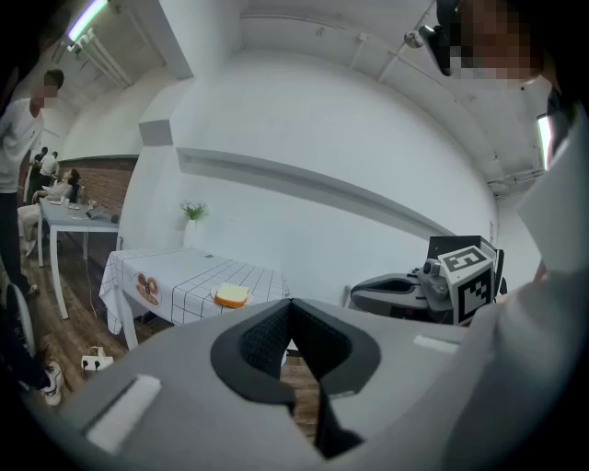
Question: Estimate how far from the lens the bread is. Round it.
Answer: The z-distance from the camera to the bread is 44 cm.

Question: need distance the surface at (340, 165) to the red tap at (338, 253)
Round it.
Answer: I can't see the red tap here.

